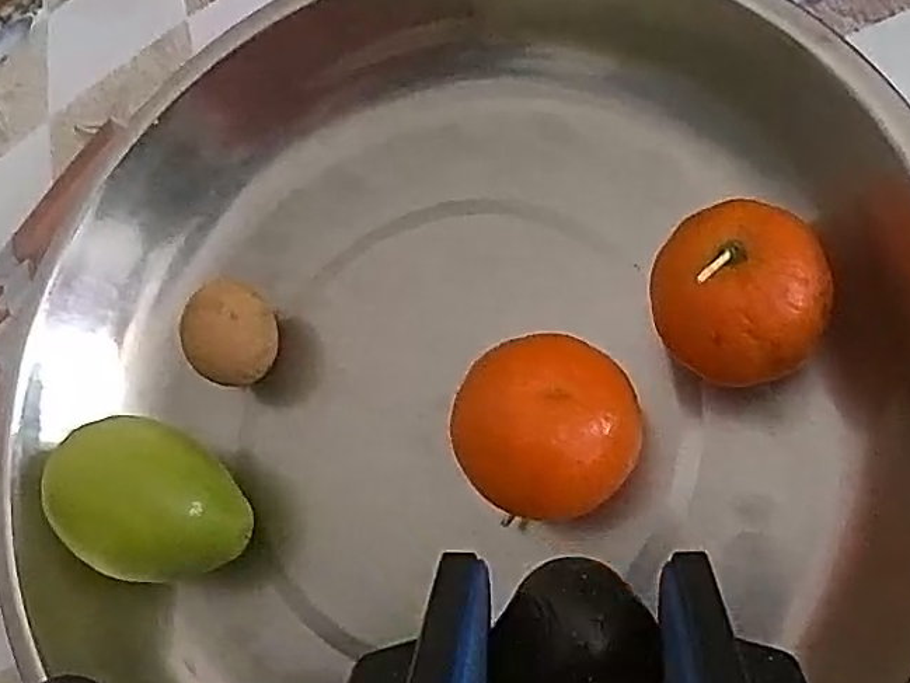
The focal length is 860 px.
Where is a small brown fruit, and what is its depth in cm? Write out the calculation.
Location: (227, 334)
Edges: (229, 279), (229, 386)
Span in the image = 386 − 279 = 107 px
Actual span ≈ 2.6 cm
Distance from the camera = focal length × actual span ÷ span in the image = 860 × 2.6 ÷ 107 = 20.9 cm
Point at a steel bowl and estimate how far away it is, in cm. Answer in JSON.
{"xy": [445, 150], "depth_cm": 21.7}
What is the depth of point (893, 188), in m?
0.159
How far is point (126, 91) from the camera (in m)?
0.260
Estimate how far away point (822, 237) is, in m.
0.180
